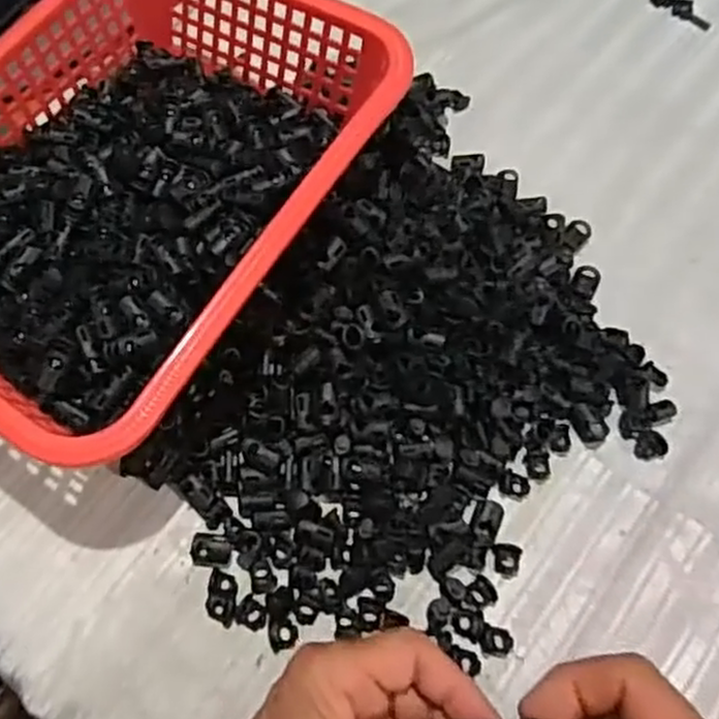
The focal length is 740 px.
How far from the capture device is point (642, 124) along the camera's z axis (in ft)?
1.698

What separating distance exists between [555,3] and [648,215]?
189 millimetres

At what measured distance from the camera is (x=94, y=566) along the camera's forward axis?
0.366 meters

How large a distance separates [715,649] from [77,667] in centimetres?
29.1

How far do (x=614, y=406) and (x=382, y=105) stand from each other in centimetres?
20.0

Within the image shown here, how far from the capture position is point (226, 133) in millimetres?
435

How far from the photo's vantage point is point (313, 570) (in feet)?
1.243

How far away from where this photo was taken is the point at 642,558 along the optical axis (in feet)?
1.315

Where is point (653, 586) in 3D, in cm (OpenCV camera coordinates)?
(13.0, 10.2, 39.5)

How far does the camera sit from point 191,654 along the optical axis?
14.02 inches

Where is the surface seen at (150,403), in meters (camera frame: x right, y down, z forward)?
(-0.095, 0.018, 0.322)

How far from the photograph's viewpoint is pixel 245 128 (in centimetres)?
44.0

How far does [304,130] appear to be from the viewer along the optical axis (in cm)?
45.2

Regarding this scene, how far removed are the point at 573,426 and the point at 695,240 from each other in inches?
5.93

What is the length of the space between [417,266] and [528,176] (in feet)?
0.427

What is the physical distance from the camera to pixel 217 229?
386 millimetres

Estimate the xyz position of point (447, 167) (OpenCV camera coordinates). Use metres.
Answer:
(0.051, -0.125, 0.481)

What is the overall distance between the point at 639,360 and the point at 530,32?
0.849ft
